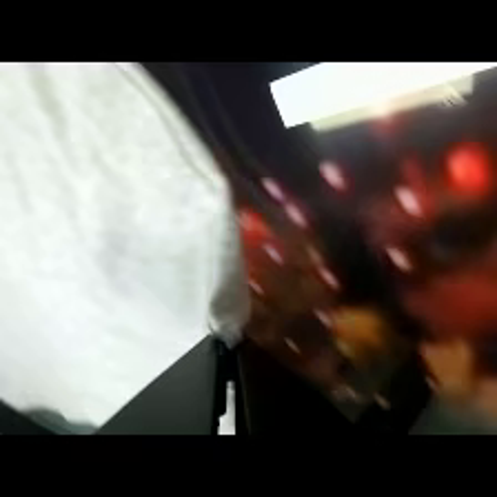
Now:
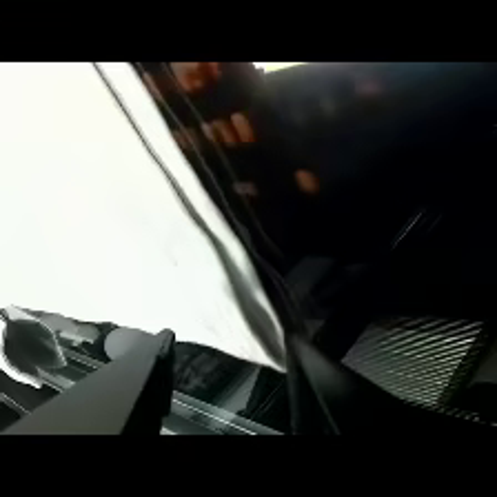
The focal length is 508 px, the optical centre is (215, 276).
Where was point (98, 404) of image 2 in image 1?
on the gripper
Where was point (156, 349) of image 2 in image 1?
moved
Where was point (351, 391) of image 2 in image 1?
on the gripper
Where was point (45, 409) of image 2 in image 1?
on the gripper
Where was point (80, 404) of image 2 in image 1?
on the gripper
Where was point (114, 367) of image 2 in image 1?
on the gripper
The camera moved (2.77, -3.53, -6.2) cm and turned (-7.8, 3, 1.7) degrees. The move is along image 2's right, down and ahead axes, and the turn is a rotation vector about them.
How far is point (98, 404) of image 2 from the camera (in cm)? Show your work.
Match in image 1: it moves with the camera, so can't triangulate
Estimated depth ≈ 14.1 cm
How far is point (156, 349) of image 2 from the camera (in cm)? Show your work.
Match in image 1: it moved, so can't triangulate
Estimated depth ≈ 18.6 cm
